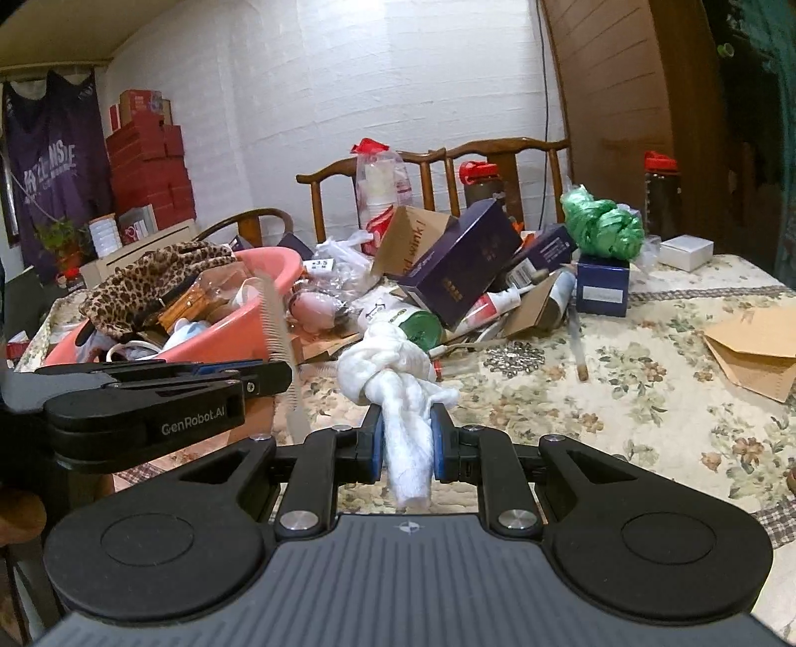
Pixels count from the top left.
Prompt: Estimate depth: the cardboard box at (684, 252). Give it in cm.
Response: About 43.0 centimetres.

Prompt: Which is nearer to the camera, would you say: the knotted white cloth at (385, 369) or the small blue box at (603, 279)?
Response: The knotted white cloth.

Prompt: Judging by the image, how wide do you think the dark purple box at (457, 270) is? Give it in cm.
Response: About 6.8 centimetres.

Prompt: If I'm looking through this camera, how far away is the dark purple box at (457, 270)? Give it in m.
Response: About 0.355 metres.

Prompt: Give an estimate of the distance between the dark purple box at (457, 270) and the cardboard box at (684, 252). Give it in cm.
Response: About 36.6 centimetres.

